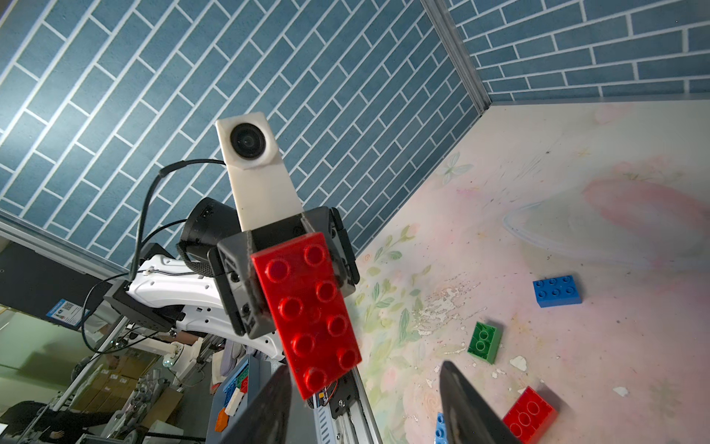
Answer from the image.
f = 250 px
Is the red lego brick at <294, 265> sitting left or right of the fingertips?
Answer: left
up or down in the cam view to aim at the red lego brick at <294, 265>
Answer: up
Estimate the left/right move needed to align the gripper with the green brick at <486, 335>. No need to be exact.
Answer: 8 in right
Along the direction of approach, how far does the green brick at <486, 335> lie ahead of the tips? No need to be exact.
Answer: about 9 in
